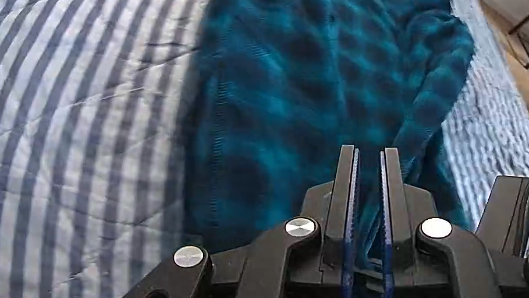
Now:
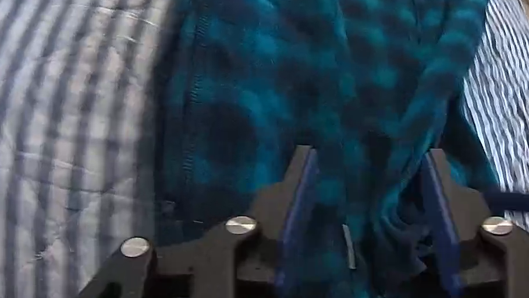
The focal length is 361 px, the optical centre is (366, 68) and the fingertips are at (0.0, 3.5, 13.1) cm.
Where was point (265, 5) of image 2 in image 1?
[274, 69]
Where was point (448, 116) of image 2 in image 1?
[423, 169]
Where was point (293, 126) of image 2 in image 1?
[300, 179]
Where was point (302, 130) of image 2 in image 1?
[307, 182]
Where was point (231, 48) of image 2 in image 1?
[247, 107]
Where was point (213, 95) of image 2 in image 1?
[233, 149]
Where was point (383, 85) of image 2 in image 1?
[374, 142]
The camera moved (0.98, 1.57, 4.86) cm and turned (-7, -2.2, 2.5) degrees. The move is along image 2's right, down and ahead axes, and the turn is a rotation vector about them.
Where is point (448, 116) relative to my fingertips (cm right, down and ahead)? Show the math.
Match in image 1: (423, 169)
Lens distortion: small
With the camera's turn undone = (423, 169) rotated by (7, 2.2, -2.5) degrees = (439, 121)
Disparity in x = 439 - 448 = -9 px, too small to triangulate
Depth by eye: about 37.9 cm
Right of the camera: about 8.9 cm
Down from the camera: about 5.1 cm
Offset = (right, down, depth) - fingertips = (8.9, 5.1, 37.9) - (0.0, 3.5, 13.1) = (8.9, 1.6, 24.8) cm
Would closing now pinch that exact spot? no
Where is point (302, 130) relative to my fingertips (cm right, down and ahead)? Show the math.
Match in image 1: (307, 182)
Lens distortion: too large to triangulate
Depth by eye: about 24.2 cm
Right of the camera: about -4.4 cm
Down from the camera: about 4.3 cm
Offset = (right, down, depth) - fingertips = (-4.4, 4.3, 24.2) - (0.0, 3.5, 13.1) = (-4.4, 0.8, 11.1) cm
Would closing now pinch that exact spot? no
